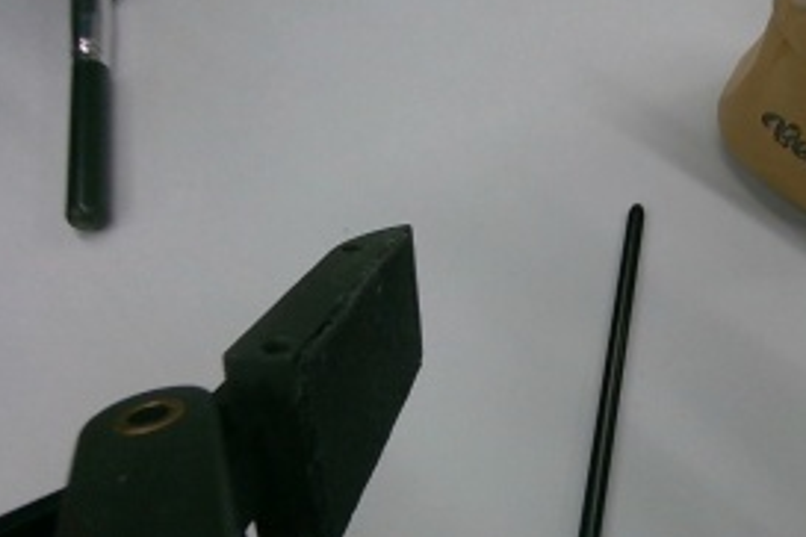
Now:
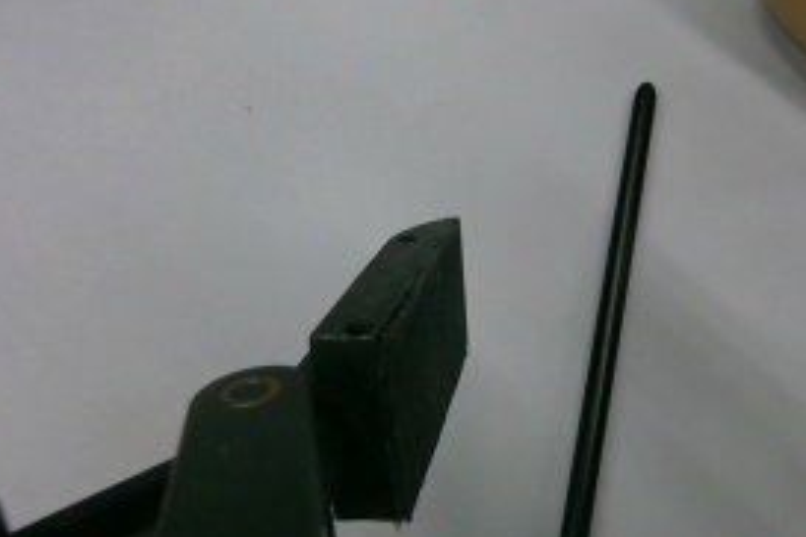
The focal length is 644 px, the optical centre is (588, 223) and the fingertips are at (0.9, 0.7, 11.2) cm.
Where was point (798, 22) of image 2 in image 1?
[747, 157]
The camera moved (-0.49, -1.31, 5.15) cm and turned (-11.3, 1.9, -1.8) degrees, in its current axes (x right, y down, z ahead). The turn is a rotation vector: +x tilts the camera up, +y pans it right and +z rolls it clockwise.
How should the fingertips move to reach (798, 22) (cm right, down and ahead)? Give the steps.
Same point in image 1: (747, 157)
Lens distortion: small
Corrected for the turn = (747, 157) rotated by (11.3, -1.9, 1.8) degrees = (734, 30)
Disparity in x = 734 - 798 = -64 px
Pixels from centre = 734 - 588 = 146 px
Depth = (focal length × move right - pixels from centre × move ahead) / disparity = (644 × (-0.49) - 146 × 5.15) / (-64) = (-315.56 - 751.9) / (-64) = -1067.46 / (-64) = 16.7 cm
Right of the camera = (x - centre x) × depth / focal length = (798 - 588) × 16.7 / 644 = 5.4 cm
Down from the camera = (y - centre y) × depth / focal length = (22 - 223) × 16.7 / 644 = -5.2 cm
Offset = (right, down, depth) - fingertips = (5.4, -5.2, 16.7) - (0.9, 0.7, 11.2) = (4.5, -5.9, 5.5) cm
Between the fingers? no
